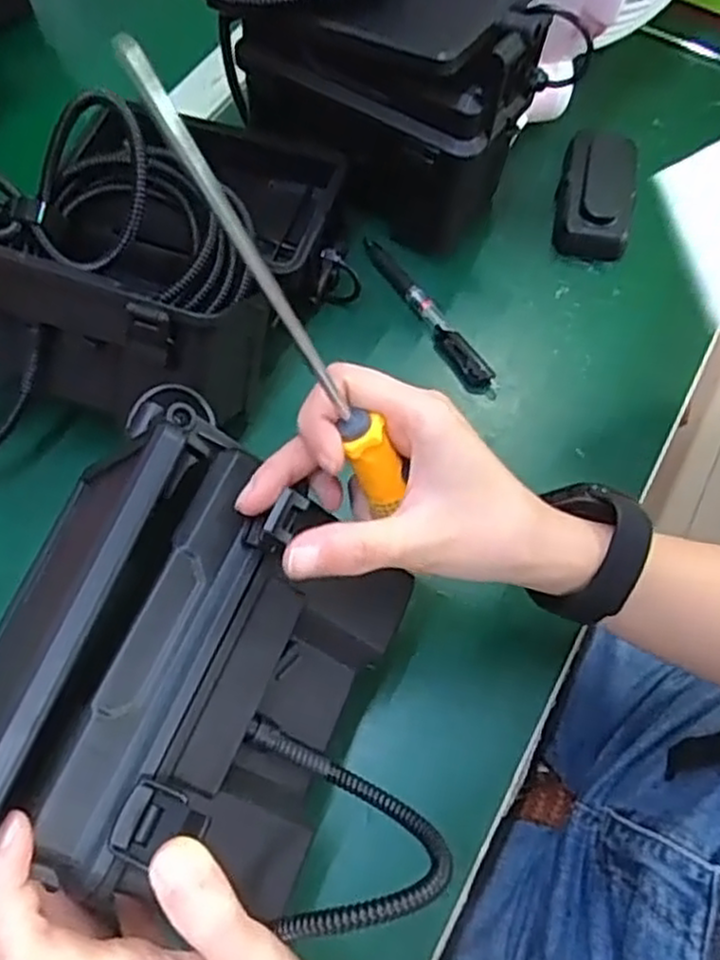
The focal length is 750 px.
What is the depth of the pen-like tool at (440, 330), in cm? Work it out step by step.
Edge pixels: (370, 240), (491, 398)
Physical span across the line of sight ≈ 13.2 cm
Span in the image = √((491 − 370)² + (398 − 240)²) = 199 px
Distance = focal length × physical span ÷ span in the image = 750 × 13.2 ÷ 199 = 49.7 cm
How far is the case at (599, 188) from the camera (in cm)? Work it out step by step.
Edge pixels: (606, 131), (584, 261)
Physical span across the line of sight ≈ 9.4 cm
Span in the image = √((606 − 584)² + (261 − 131)²) = 132 px
Distance = focal length × physical span ÷ span in the image = 750 × 9.4 ÷ 132 = 53.4 cm
